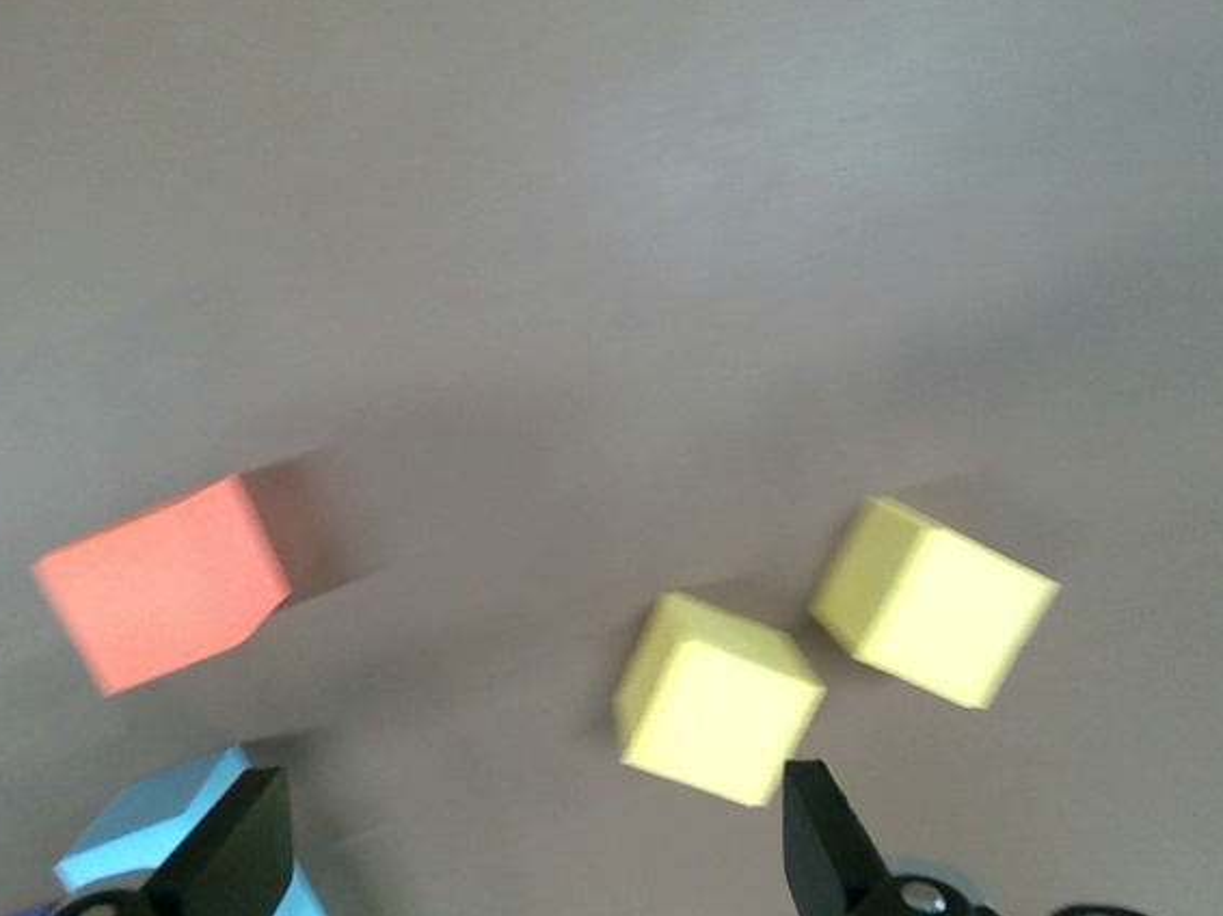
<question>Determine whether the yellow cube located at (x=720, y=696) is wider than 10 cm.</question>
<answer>No</answer>
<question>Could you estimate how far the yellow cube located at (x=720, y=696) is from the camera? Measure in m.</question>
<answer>0.348 m from the camera.</answer>
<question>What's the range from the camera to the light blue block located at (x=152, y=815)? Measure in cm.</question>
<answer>36.4 cm from the camera.</answer>
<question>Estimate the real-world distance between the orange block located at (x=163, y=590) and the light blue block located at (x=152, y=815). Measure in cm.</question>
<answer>It's about 11.1 cm.</answer>
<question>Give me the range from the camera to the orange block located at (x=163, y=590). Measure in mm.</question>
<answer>Close to 331 mm.</answer>
